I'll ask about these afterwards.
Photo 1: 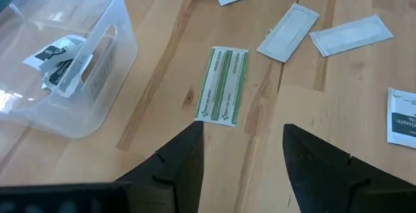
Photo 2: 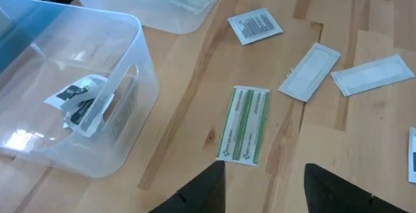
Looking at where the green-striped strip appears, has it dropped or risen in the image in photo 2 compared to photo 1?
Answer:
Dropped.
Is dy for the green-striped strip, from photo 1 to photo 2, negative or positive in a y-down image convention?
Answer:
Positive.
